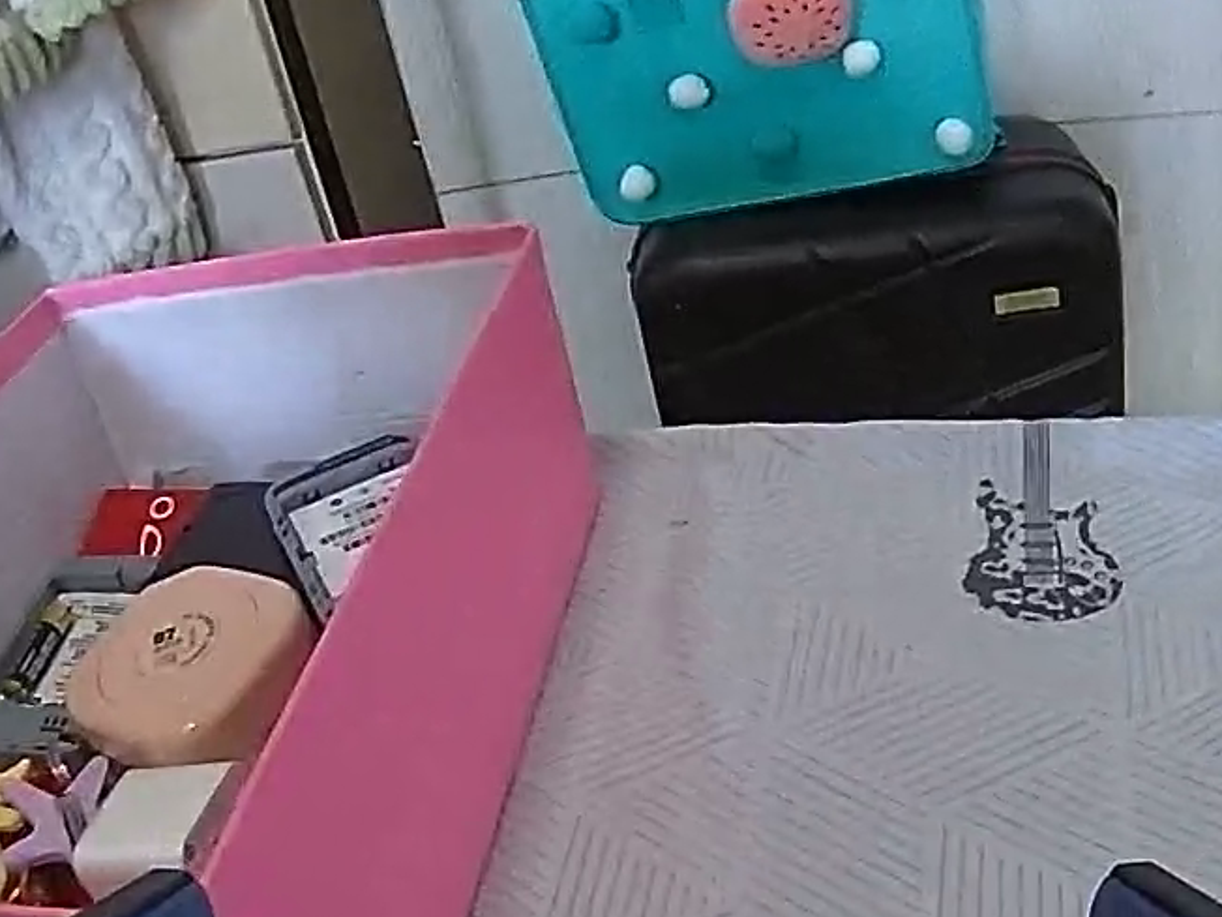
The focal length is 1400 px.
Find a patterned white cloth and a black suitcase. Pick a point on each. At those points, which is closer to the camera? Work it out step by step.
Patterned white cloth: at (1039, 769), depth ≈ 37.5 cm
Black suitcase: at (881, 291), depth ≈ 96.6 cm
Compare the depths: 37.5 < 96.6
Closer: patterned white cloth
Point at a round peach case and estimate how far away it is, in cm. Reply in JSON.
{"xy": [186, 668], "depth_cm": 40.3}
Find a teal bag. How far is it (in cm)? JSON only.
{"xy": [760, 17], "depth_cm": 86.7}
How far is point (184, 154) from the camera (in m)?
1.355
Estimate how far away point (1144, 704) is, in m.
0.386
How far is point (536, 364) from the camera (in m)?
0.446
